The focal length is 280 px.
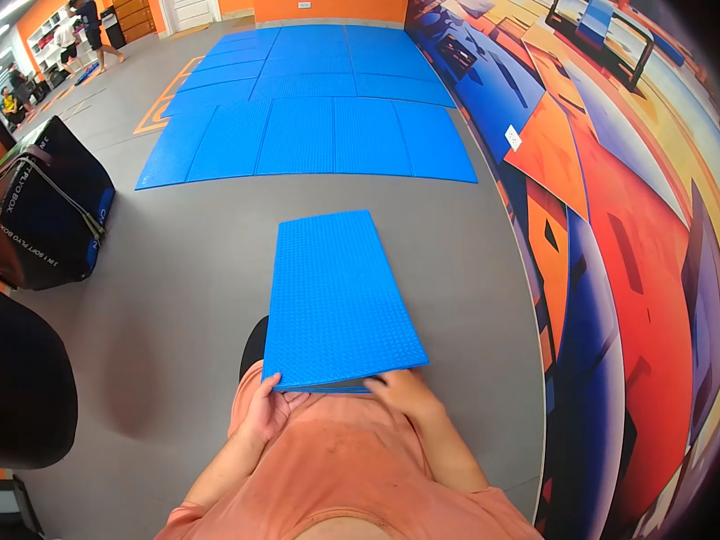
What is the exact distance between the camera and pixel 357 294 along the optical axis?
69.6cm

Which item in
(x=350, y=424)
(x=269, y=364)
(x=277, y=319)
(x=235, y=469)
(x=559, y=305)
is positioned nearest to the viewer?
(x=235, y=469)

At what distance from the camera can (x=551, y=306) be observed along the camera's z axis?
2.845 feet

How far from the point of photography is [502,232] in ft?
3.558

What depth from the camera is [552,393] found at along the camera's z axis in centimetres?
80.0

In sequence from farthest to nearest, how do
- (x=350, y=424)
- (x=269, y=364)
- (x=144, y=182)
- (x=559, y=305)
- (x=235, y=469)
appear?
1. (x=144, y=182)
2. (x=559, y=305)
3. (x=269, y=364)
4. (x=350, y=424)
5. (x=235, y=469)

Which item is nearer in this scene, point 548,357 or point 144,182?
point 548,357

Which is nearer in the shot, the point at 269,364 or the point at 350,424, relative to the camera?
the point at 350,424

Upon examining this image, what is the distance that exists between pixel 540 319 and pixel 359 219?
2.706 feet

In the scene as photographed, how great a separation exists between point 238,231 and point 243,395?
0.689m

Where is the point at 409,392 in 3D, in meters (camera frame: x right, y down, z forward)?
(0.095, 0.223, 0.466)

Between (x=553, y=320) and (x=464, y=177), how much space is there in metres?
0.751

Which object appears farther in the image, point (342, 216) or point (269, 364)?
point (342, 216)

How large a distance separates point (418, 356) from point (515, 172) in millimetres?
1009

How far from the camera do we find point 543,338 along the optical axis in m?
0.907

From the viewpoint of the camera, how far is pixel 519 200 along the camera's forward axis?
105.3 cm

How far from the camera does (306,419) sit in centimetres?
45.6

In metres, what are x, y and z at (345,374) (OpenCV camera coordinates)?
(-0.026, 0.199, 0.503)

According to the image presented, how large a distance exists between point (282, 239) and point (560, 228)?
39.29 inches

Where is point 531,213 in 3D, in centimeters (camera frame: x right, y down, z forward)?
(72.6, -23.4, 98.1)

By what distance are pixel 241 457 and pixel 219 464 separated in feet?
0.142

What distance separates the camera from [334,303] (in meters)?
0.673

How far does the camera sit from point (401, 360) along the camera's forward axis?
519mm
